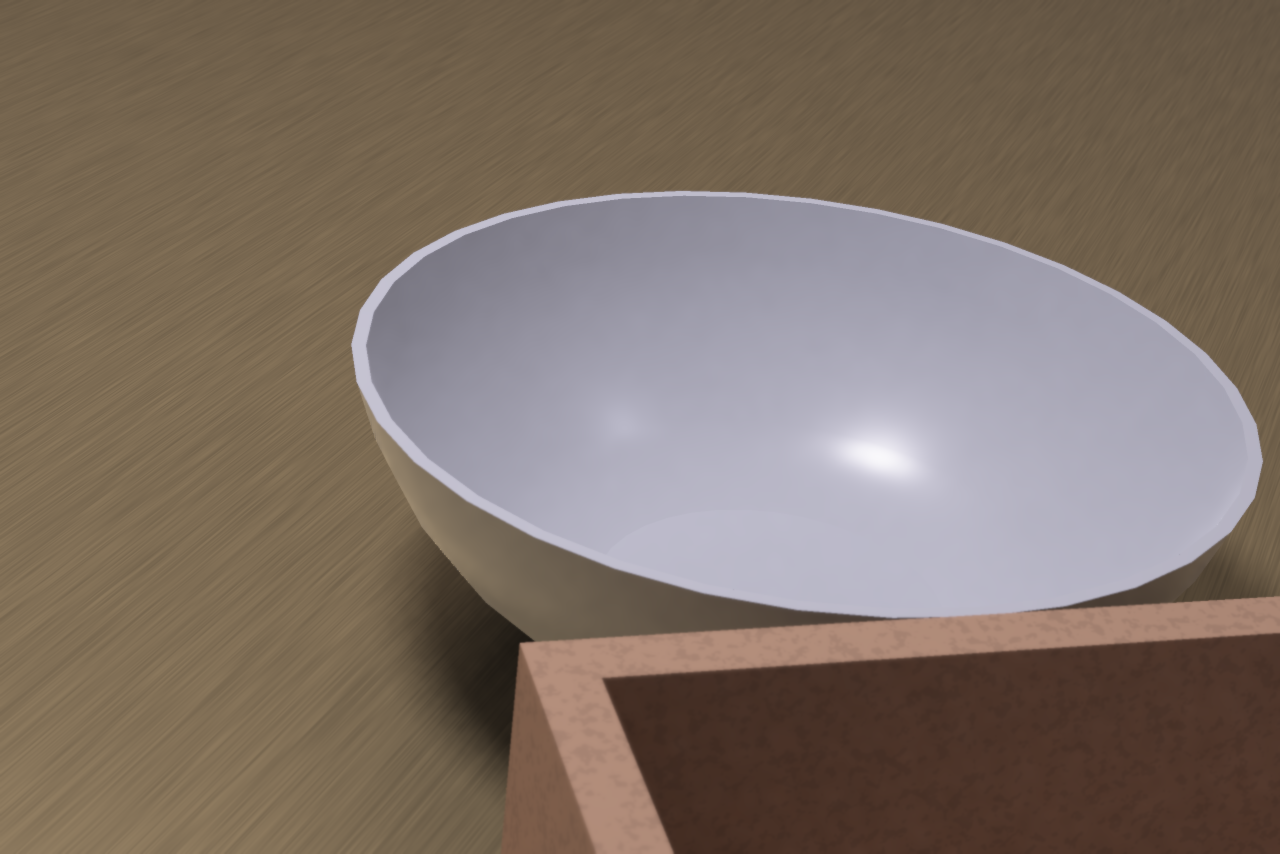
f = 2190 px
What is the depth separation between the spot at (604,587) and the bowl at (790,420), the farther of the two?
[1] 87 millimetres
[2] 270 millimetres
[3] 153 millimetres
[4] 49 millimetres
[3] 153 millimetres

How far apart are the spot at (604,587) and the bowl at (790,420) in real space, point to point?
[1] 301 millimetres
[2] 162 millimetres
[2] 162 millimetres

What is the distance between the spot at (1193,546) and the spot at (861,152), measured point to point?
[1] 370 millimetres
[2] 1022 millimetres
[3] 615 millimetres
[1] 370 millimetres

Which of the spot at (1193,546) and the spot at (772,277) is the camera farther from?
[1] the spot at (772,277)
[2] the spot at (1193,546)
[1] the spot at (772,277)

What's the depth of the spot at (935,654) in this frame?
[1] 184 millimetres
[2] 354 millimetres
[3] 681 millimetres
[2] 354 millimetres

